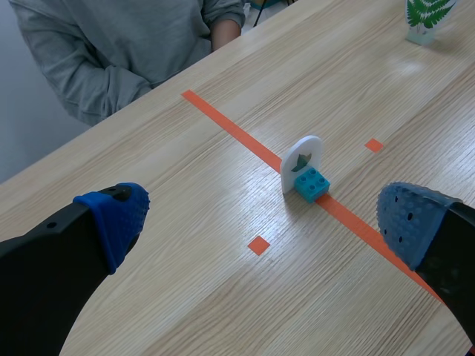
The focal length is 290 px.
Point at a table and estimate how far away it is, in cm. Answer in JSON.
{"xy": [171, 297], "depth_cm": 33.8}
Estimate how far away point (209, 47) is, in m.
0.821
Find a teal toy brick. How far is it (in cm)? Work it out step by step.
Location: (312, 183)
Endpoints: (301, 175), (322, 195)
Span in pixels = √((322 - 301)² + (195 - 175)²) = 29 px
Real span ≈ 3.7 cm
Depth = focal length × real span / span in pixels = 290 × 3.7 / 29 = 37.0 cm
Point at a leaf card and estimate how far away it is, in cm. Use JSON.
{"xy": [303, 157], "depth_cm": 34.9}
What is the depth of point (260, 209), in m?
0.383
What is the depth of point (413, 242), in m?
0.092
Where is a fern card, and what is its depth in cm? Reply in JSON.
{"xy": [427, 13], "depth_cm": 48.4}
